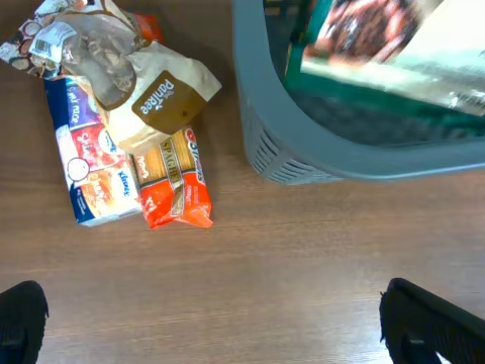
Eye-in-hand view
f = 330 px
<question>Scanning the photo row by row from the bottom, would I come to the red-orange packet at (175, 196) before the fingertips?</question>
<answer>no</answer>
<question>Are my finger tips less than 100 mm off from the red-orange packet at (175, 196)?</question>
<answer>no</answer>
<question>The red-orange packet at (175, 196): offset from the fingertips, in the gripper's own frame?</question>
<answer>left: 58 mm, then down: 111 mm, then forward: 267 mm</answer>
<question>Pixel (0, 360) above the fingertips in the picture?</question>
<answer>no</answer>
